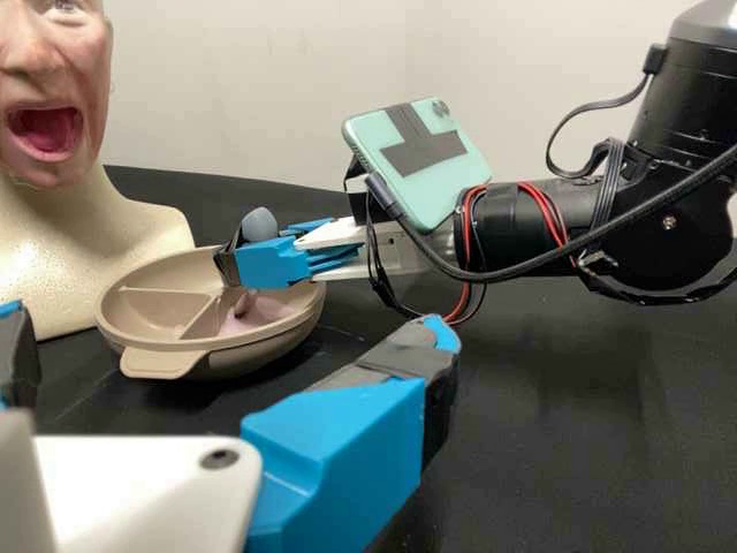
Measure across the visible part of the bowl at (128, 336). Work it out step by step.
True span: about 15.9 cm
Edge pixels: (97, 313), (320, 313)
Span in the image = 320 - 97 = 223 px
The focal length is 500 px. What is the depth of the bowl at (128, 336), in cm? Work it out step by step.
Distance = focal length * true span / span in the image = 500 * 15.9 / 223 = 35.7 cm
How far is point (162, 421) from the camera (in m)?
0.348
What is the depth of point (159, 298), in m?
0.400
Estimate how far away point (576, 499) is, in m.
0.288
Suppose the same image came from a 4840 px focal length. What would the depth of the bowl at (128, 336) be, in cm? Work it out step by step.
Distance = focal length * true span / span in the image = 4840 * 15.9 / 223 = 345.1 cm
